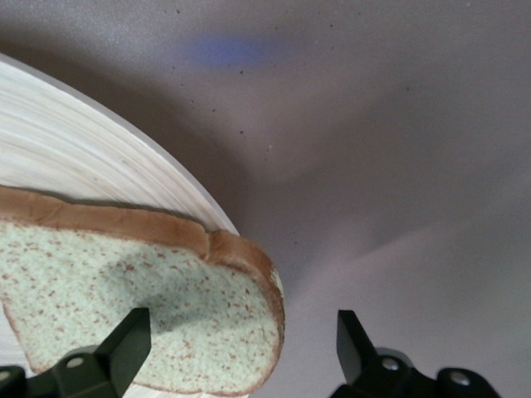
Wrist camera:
What distance lies between the plate at (69, 148) and the tips of the gripper? (Unit: cm)
11.2 cm
With depth held fixed, what translation aligns the gripper with the bread at (80, 264)? (Unit: cm)
left by 7.1 cm, then up by 3.4 cm
